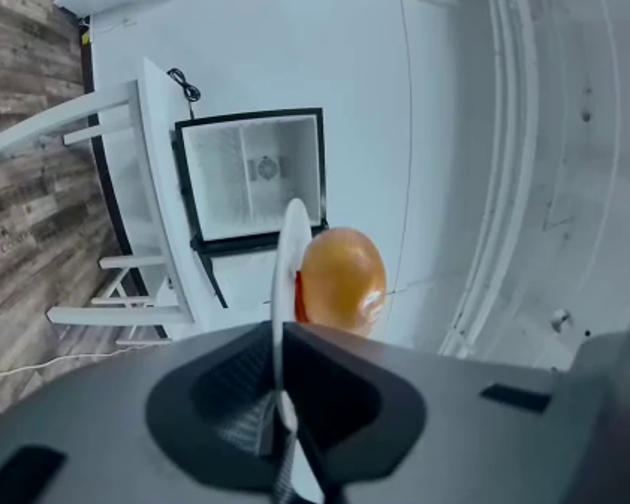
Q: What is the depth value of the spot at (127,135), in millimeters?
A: 918 mm.
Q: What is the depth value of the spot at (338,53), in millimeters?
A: 1071 mm.
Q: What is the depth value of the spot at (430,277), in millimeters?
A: 2229 mm.
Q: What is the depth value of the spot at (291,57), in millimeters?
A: 1011 mm.
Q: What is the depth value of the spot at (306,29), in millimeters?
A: 946 mm.
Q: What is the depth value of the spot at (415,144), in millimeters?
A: 1516 mm.
